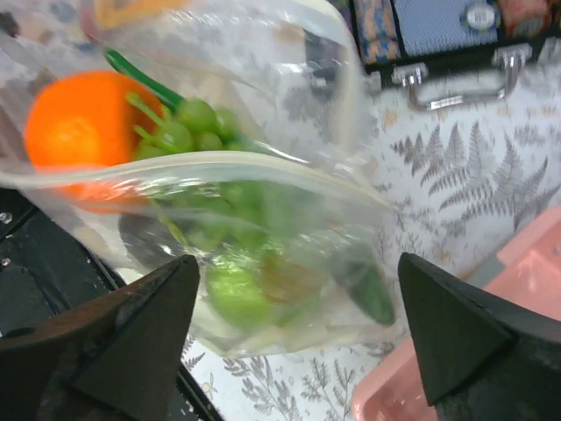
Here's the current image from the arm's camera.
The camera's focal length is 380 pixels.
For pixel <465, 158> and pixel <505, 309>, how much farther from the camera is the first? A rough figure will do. ~278 mm
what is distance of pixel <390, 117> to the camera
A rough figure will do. ~397 mm
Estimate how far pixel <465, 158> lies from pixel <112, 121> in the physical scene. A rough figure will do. ~315 mm
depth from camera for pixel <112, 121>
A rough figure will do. ~188 mm
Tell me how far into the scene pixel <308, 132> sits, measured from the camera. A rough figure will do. ~416 mm
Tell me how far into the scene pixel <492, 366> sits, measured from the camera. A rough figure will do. ~74 mm
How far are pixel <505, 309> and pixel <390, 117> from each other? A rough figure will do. ~341 mm
